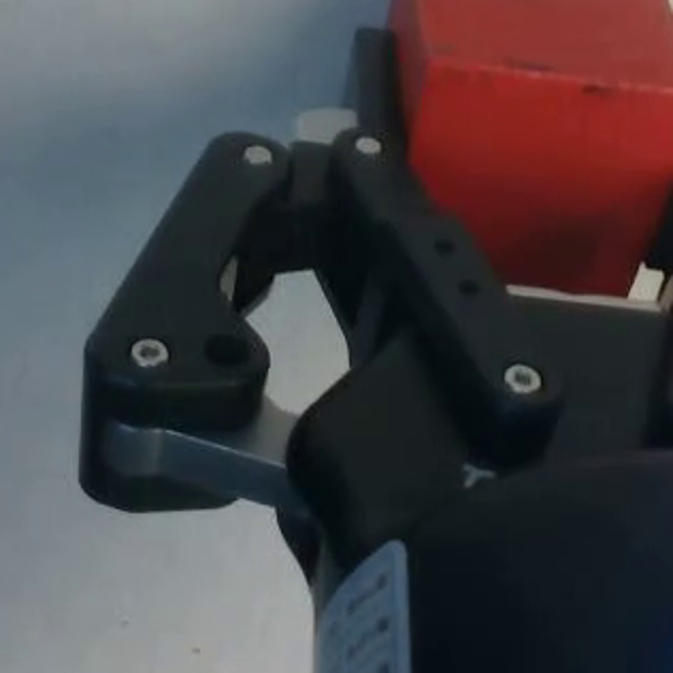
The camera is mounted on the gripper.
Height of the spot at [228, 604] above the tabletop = 0 inches
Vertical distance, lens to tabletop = 10 inches
